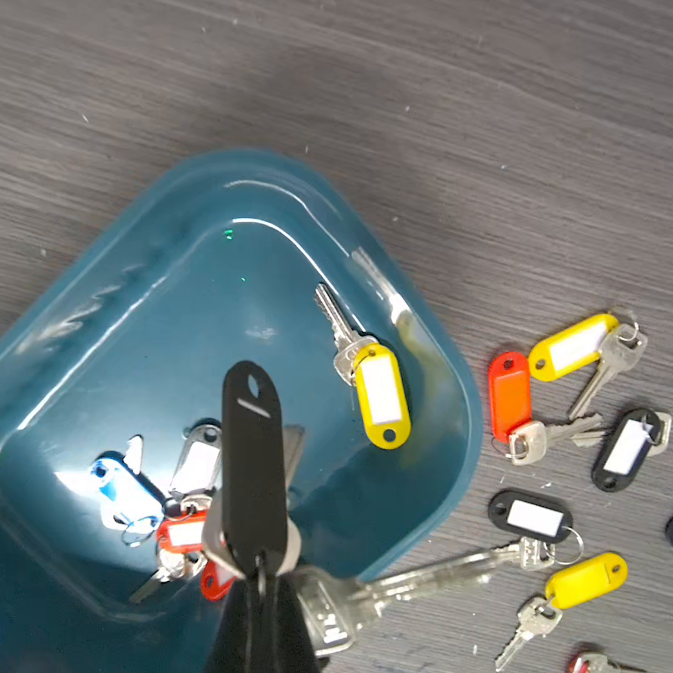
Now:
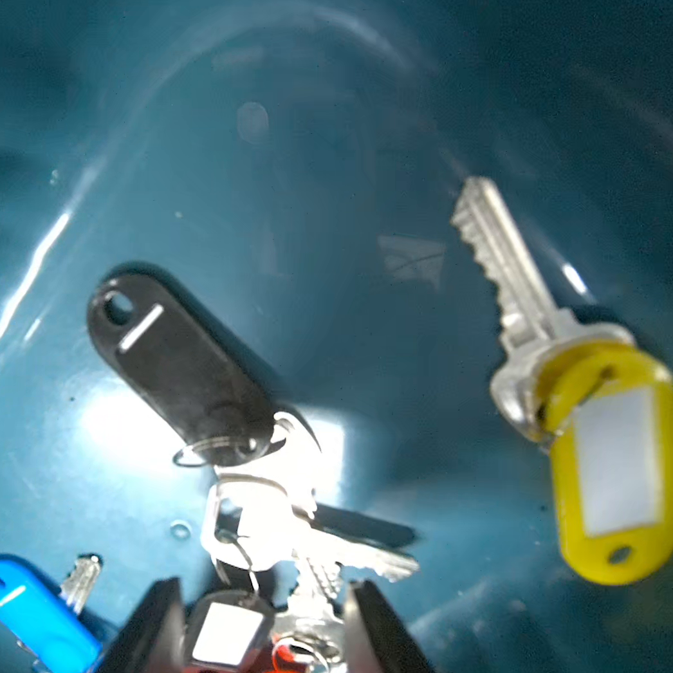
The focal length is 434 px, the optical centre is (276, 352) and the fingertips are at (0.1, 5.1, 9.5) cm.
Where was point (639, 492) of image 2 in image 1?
[392, 406]
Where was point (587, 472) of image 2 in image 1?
[365, 394]
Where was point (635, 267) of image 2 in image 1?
[373, 319]
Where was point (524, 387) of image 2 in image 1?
[346, 361]
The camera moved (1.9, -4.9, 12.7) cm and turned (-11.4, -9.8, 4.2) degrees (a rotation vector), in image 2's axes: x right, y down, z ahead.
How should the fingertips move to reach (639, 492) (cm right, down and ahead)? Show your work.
In image 1: (392, 406)
Lens distortion: small
Corrected for the turn = (392, 406) rotated by (11.4, 9.8, -4.2) degrees = (477, 308)
Shift in y = 308 - 492 = -184 px
Pixels from centre = 308 - 352 = -44 px
Depth = (focal length * move down - pixels from centre * move ahead) / shift = (434 * (-4.9) - (-44) * 12.7) / (-184) = (-2126.6 - (-558.8)) / (-184) = -1567.8 / (-184) = 8.5 cm
Right of the camera ≈ 7.2 cm
Down from the camera ≈ 2.6 cm
From the fingertips = (right, down, depth) - fingertips = (7.2, 2.6, 8.5) - (0.1, 5.1, 9.5) = (7.1, -2.5, -1.0) cm
If I closed now, would that point be between the fingertips? no
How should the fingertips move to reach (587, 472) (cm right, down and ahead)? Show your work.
In image 1: (365, 394)
Lens distortion: small
Corrected for the turn = (365, 394) rotated by (11.4, 9.8, -4.2) degrees = (446, 297)
Shift in y = 297 - 472 = -175 px
Pixels from centre = 297 - 352 = -55 px
Depth = (focal length * move down - pixels from centre * move ahead) / shift = (434 * (-4.9) - (-55) * 12.7) / (-175) = (-2126.6 - (-698.5)) / (-175) = -1428.1 / (-175) = 8.2 cm
Right of the camera ≈ 5.9 cm
Down from the camera ≈ 2.1 cm
From the fingertips = (right, down, depth) - fingertips = (5.9, 2.1, 8.2) - (0.1, 5.1, 9.5) = (5.8, -3.0, -1.3) cm
If I closed now, would that point be between the fingertips? no
